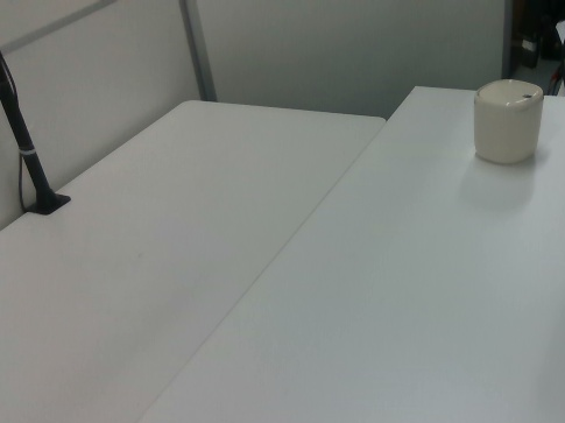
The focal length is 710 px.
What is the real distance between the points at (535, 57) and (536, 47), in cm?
1.4
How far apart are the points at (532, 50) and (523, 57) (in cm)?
1.7
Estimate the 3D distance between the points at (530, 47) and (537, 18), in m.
0.04
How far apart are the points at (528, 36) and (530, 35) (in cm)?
0.5
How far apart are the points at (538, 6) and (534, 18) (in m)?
0.02
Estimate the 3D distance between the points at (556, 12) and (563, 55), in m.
0.11
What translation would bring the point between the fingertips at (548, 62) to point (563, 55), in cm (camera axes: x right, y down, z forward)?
2.9, -1.9, 2.7
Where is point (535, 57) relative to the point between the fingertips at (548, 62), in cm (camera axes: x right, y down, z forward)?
-2.8, 0.7, -4.3
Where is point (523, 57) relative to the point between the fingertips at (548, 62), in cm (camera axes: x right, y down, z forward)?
-4.3, 0.5, -3.6
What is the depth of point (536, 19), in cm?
94.9
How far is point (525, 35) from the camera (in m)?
0.97
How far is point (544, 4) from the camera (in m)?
0.94
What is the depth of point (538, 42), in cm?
98.4
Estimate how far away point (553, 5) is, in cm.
96.2
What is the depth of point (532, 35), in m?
0.96
